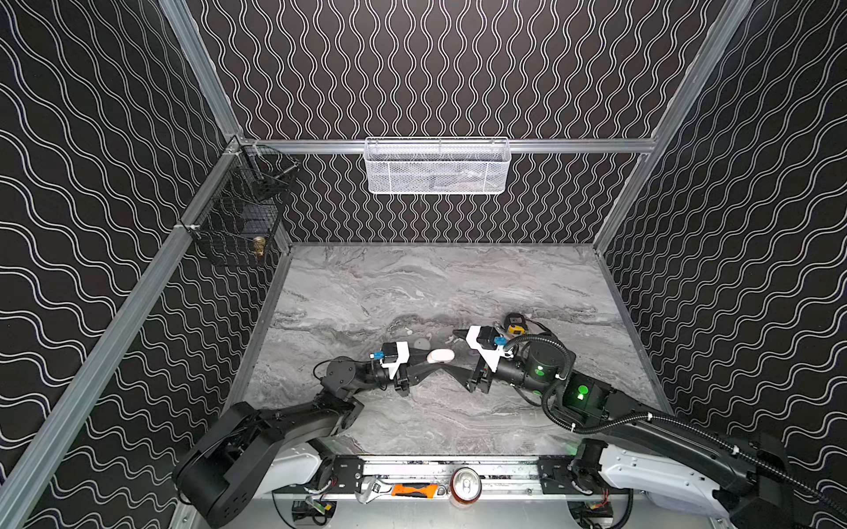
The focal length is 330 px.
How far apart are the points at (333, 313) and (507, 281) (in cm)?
58.5
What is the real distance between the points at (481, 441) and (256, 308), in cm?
80.1
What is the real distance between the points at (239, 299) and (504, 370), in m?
0.797
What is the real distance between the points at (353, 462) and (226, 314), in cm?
52.9
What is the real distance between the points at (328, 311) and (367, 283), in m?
0.158
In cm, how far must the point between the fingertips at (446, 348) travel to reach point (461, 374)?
7.5
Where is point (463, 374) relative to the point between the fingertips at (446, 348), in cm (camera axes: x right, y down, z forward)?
2.6, 3.4, -6.4
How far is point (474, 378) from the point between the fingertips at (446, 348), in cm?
9.6
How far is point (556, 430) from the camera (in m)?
0.828
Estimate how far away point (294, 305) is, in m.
1.065
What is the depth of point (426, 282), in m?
1.125
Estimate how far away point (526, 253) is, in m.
1.207
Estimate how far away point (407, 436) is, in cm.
82.2
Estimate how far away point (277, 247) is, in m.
1.239
